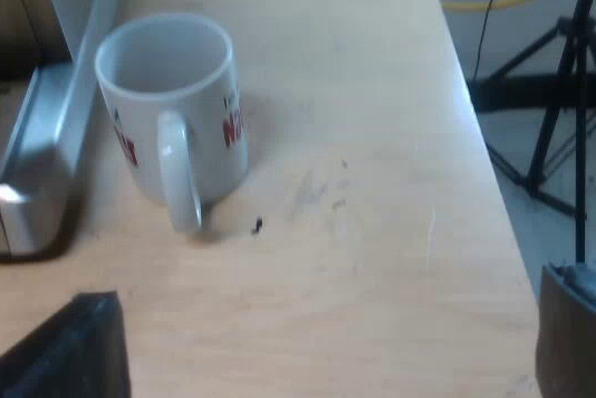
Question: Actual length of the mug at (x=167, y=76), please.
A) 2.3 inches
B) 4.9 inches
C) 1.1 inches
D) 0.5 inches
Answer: B) 4.9 inches

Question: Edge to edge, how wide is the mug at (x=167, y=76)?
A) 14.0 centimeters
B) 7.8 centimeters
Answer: B) 7.8 centimeters

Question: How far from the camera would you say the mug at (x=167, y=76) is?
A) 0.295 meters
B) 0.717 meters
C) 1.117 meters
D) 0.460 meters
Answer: D) 0.460 meters

